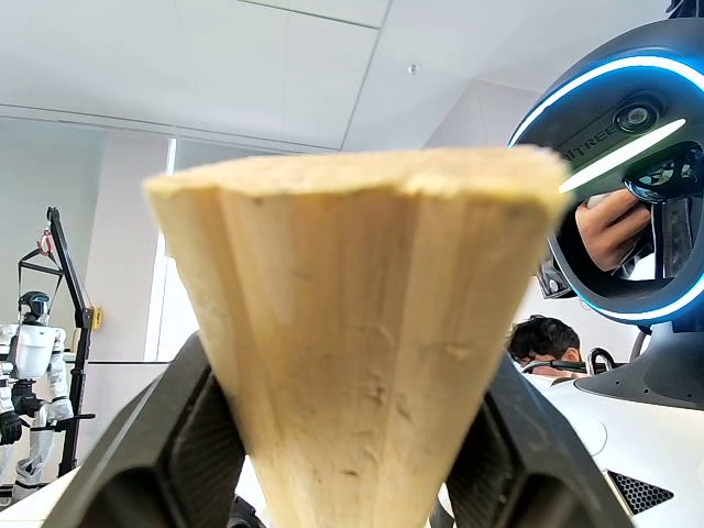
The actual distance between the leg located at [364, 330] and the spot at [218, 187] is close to 3.7 centimeters.
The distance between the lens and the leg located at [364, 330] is 6.2 centimeters.
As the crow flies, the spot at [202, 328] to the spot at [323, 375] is 2.5 centimeters.
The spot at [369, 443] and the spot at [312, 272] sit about 3.5 centimeters from each other.
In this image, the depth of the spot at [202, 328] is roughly 6.5 centimeters.
